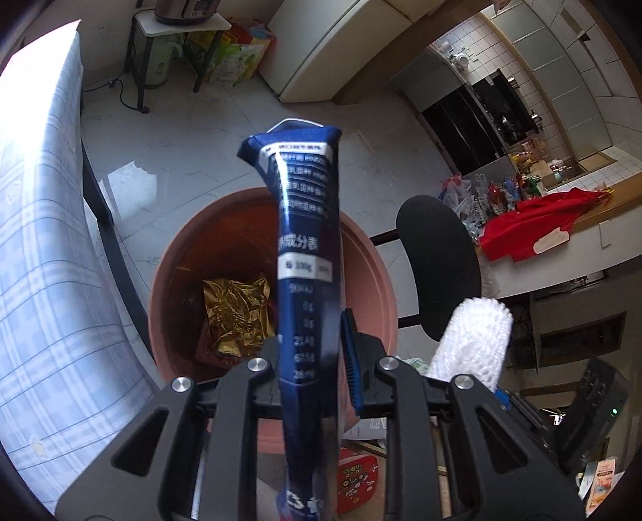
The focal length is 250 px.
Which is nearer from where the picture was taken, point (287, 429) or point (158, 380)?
point (287, 429)

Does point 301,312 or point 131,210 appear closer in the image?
point 301,312

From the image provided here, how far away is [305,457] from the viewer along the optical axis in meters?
0.061

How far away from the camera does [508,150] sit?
1.961 m

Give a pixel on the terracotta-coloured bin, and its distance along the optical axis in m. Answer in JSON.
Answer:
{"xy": [369, 281], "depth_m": 0.299}

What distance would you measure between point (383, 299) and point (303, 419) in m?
0.243

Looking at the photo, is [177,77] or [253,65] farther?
[253,65]

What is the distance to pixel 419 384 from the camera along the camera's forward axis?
0.067 m

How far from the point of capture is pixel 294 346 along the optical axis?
0.063 m

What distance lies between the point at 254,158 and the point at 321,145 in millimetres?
26

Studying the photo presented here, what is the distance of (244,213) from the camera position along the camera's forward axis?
0.722 ft

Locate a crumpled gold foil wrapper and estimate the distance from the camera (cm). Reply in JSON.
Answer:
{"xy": [234, 317], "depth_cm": 37.7}

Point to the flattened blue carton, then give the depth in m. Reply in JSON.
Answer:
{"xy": [307, 257], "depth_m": 0.066}

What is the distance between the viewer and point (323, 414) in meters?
0.065

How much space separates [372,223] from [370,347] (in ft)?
4.528

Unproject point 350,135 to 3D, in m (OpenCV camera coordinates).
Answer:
(0.199, -0.840, 1.550)

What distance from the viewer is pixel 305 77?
1.094 meters

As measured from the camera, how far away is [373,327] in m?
0.293

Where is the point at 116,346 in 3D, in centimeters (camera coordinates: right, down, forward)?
(-15.8, 6.9, 13.3)

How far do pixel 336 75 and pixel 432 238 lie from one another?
4.482 feet
